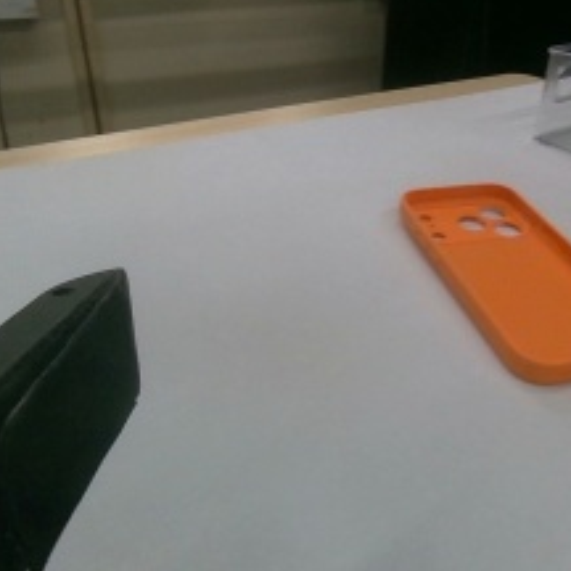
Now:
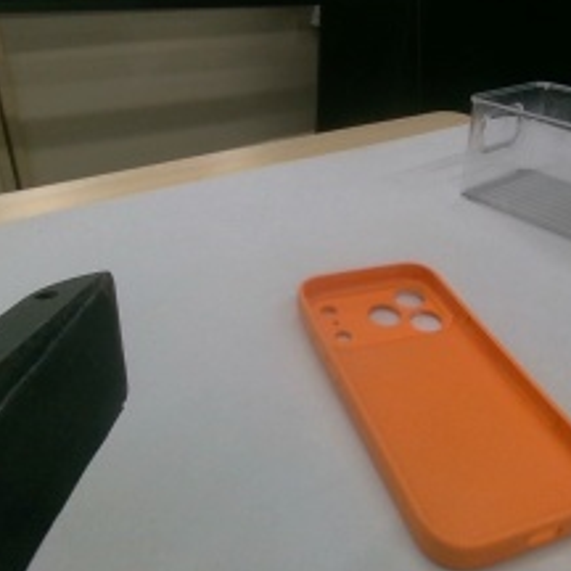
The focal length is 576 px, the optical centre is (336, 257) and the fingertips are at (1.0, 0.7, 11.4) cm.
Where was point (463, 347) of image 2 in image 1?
[539, 248]
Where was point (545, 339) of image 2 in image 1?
out of view
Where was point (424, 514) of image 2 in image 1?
[512, 340]
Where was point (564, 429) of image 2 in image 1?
out of view
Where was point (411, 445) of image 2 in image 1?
[498, 307]
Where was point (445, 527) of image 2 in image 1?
[529, 350]
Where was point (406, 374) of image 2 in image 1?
[492, 264]
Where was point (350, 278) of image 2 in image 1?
[444, 193]
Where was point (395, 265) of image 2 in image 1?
[483, 185]
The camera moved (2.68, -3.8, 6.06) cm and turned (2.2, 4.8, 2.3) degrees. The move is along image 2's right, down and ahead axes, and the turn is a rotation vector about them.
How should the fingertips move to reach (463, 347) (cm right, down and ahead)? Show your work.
Match in image 1: (539, 248)
Lens distortion: small
Without the rotation = (539, 248) rotated by (-2.2, -4.8, -2.3) degrees = (486, 263)
Shift in y = 263 − 347 = -84 px
Pixels from centre = 263 − 257 = 6 px
Depth = (focal length × move down − pixels from centre × move ahead) / shift = (576 × (-3.8) − 6 × 6.06) / (-84) = (-2188.8 − 36.36) / (-84) = -2225.16 / (-84) = 26.5 cm
Right of the camera = (x − centre x) × depth / focal length = (463 − 336) × 26.5 / 576 = 5.8 cm
Down from the camera = (y − centre y) × depth / focal length = (347 − 257) × 26.5 / 576 = 4.1 cm
From the fingertips = (right, down, depth) − fingertips = (5.8, 4.1, 26.5) − (1.0, 0.7, 11.4) = (4.8, 3.4, 15.1) cm
Between the fingers? no
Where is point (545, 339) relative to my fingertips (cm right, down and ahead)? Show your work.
Match in image 1: out of view, so can't triangulate
Depth ≈ 27.8 cm
Right of the camera = (x − centre x) × depth / focal length = (545 − 336) × 27.8 / 576 = 10.1 cm
Down from the camera = (y − centre y) × depth / focal length = (339 − 257) × 27.8 / 576 = 4.0 cm
From the fingertips = (right, down, depth) − fingertips = (10.1, 4.0, 27.8) − (1.0, 0.7, 11.4) = (9.1, 3.3, 16.4) cm
Between the fingers? no
